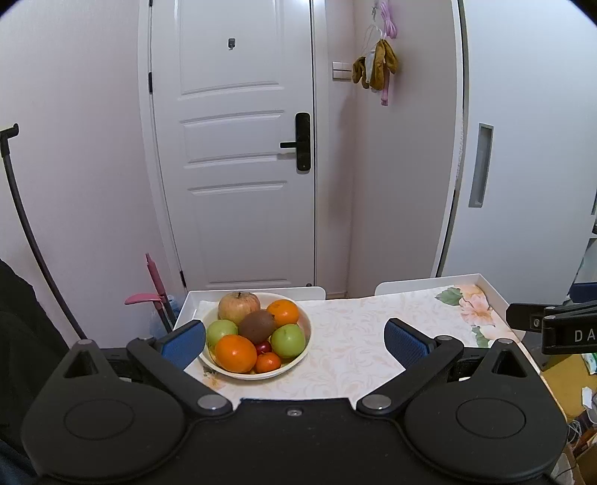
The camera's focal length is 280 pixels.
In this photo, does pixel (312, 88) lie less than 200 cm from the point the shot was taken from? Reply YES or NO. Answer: YES.
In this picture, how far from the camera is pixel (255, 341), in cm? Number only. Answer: 39.9
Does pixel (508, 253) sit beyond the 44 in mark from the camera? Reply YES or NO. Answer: NO.
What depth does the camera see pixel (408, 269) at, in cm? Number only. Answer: 77.5
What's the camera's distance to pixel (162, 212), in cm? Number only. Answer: 131.0
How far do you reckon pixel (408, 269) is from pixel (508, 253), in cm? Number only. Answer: 32.0
